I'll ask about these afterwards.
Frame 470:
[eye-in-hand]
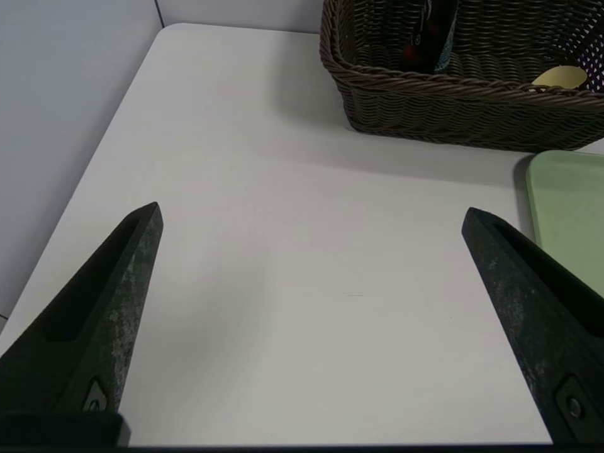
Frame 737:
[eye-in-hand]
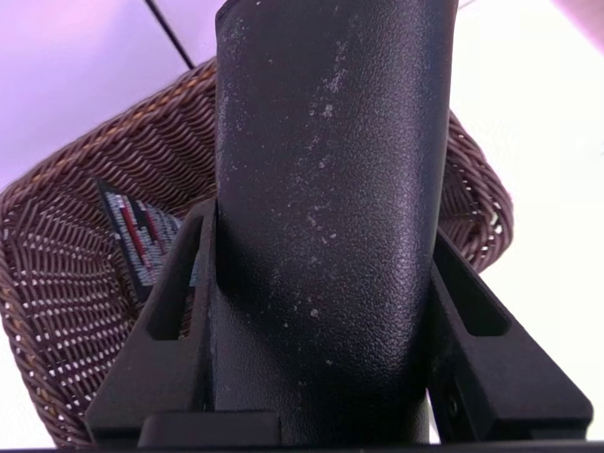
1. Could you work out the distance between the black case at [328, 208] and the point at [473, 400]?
Around 5.2 centimetres.
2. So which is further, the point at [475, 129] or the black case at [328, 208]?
The point at [475, 129].
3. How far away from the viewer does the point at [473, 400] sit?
Around 8.1 centimetres.
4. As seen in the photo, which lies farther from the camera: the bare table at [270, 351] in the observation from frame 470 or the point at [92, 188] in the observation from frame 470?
The point at [92, 188] in the observation from frame 470.
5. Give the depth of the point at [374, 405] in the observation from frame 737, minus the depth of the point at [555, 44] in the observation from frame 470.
-36.0 centimetres.
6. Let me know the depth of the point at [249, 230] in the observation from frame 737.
Around 11.5 centimetres.
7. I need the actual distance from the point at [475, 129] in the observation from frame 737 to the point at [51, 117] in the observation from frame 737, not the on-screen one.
Around 31.5 centimetres.
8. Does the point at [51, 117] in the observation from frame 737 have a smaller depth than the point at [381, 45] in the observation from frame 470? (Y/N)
Y.
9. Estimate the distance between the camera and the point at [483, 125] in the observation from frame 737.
Around 34.4 centimetres.
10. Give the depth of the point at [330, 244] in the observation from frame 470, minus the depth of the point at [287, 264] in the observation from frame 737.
25.0 centimetres.
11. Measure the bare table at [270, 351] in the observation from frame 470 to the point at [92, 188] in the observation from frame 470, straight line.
Around 23.6 centimetres.
